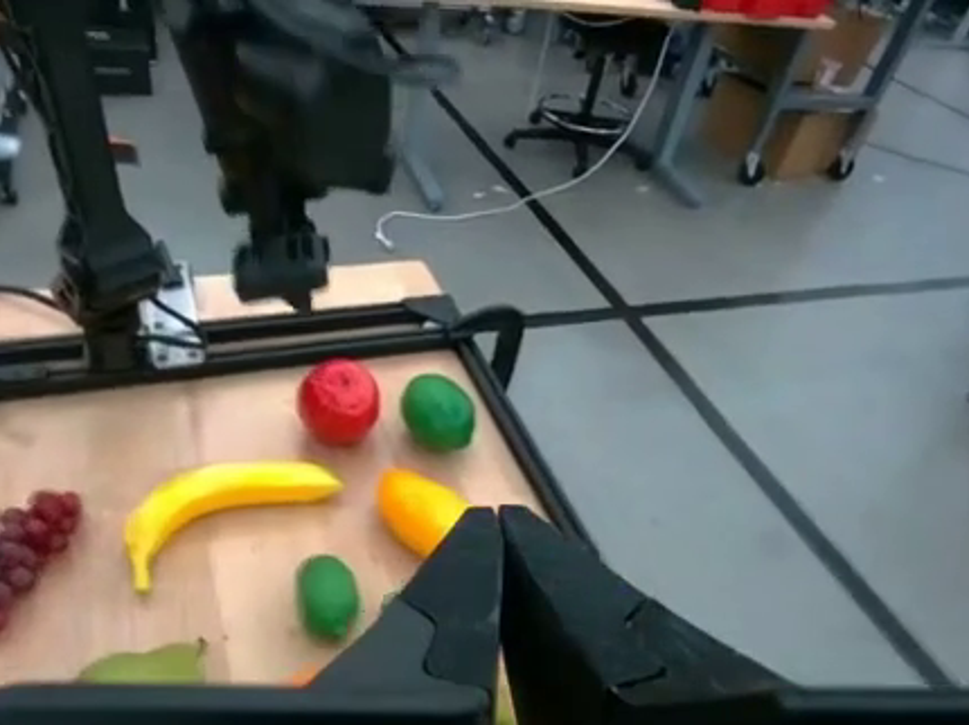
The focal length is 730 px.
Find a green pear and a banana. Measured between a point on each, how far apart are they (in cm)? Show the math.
Green pear: pixel (172, 665), depth: about 47.8 cm
Banana: pixel (217, 487), depth: about 62.2 cm
Offset in the image plane: about 10.3 cm
Depth offset = 62.2 - 47.8 = 14.4 cm
Total distance = sqrt(offset in the image plane^2 + depth offset^2) = sqrt(10.3^2 + 14.4^2) = 17.7 cm
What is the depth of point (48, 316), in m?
0.784
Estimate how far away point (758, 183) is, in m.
3.417
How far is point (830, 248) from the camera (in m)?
3.011
